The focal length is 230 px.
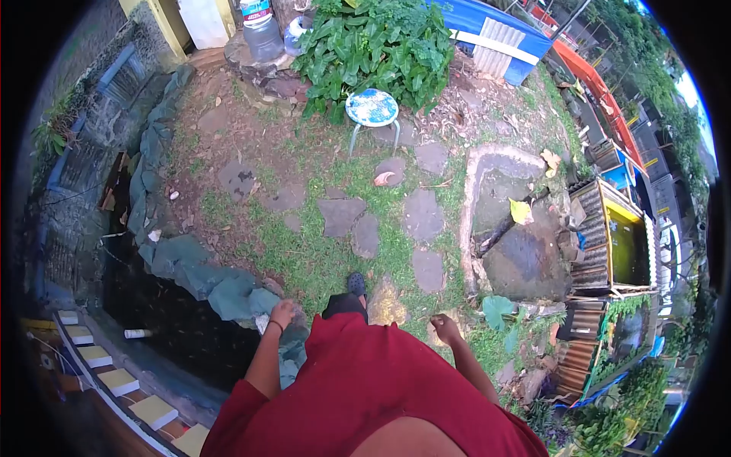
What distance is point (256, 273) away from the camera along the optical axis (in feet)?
4.72

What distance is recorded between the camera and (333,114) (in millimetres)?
1286

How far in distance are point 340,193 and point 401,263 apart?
65.0 centimetres

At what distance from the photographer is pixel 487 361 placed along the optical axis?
1632 mm

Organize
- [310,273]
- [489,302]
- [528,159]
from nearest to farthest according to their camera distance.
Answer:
[489,302] → [310,273] → [528,159]

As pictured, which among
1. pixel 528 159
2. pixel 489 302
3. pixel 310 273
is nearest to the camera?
pixel 489 302

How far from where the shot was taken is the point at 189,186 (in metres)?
1.51

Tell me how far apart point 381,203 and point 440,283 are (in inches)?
27.51

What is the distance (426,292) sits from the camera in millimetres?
1556

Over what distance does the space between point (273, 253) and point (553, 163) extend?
279.1 centimetres

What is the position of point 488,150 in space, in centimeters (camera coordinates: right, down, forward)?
(104.8, -74.2, 177.2)

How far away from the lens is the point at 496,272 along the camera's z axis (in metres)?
1.72

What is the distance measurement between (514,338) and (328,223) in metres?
1.63

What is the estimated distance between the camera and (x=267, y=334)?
0.54m

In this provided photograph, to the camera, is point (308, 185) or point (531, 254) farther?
point (531, 254)

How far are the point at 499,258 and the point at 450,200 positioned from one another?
70.7cm

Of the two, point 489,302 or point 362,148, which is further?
point 362,148

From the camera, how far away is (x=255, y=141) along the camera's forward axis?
1.65 m

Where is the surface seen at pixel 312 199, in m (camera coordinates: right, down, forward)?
(-0.393, -0.250, 1.594)

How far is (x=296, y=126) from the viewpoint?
1.72m

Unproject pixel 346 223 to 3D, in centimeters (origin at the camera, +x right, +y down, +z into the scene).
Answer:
(-14.9, -8.1, 158.6)

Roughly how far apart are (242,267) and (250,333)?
0.46 metres
